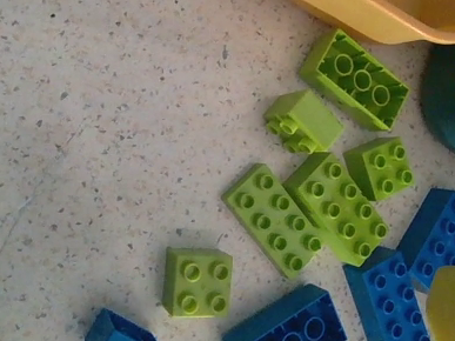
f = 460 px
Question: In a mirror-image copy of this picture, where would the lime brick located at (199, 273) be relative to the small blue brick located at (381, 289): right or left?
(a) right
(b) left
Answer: a

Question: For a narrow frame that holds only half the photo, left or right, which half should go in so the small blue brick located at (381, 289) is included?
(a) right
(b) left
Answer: a

